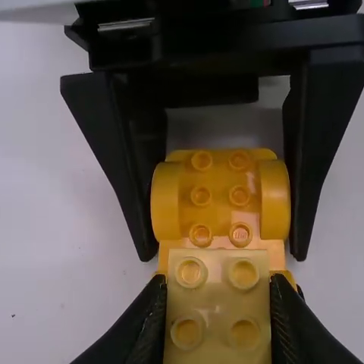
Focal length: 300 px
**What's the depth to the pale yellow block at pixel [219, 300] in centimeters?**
Estimated at 9.1 cm.

